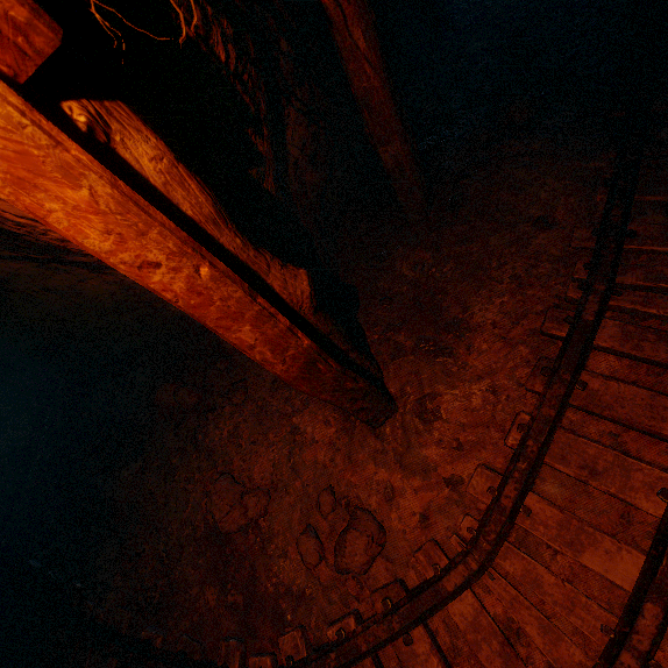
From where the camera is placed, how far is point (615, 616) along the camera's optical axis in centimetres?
185

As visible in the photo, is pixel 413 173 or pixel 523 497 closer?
pixel 523 497

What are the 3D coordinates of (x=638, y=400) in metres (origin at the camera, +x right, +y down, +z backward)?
(1.75, 0.39, -2.16)

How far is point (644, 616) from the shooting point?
1738 millimetres

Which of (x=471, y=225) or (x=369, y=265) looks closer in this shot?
(x=471, y=225)

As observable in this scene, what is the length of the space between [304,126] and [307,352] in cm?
245

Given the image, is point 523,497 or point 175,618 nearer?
point 523,497

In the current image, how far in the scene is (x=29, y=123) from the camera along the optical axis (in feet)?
2.53

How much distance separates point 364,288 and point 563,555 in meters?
2.43

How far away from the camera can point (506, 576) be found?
214 cm

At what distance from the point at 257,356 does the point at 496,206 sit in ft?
8.22

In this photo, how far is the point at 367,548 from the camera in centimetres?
247

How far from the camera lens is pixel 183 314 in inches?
155

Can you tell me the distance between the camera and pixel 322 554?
262cm

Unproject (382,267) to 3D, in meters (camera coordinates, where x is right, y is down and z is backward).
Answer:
(0.45, -0.63, -3.55)

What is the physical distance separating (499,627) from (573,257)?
2.41 meters

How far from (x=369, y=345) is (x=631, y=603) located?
6.97ft

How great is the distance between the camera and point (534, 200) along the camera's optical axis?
2.96m

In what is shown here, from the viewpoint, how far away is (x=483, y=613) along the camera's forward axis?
2.06m

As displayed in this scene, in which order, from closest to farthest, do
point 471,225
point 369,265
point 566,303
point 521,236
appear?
1. point 566,303
2. point 521,236
3. point 471,225
4. point 369,265

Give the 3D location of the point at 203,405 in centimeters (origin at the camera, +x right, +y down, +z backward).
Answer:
(-128, 70, -359)

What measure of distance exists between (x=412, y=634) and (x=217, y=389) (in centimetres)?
253

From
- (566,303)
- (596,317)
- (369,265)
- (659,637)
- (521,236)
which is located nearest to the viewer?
(659,637)
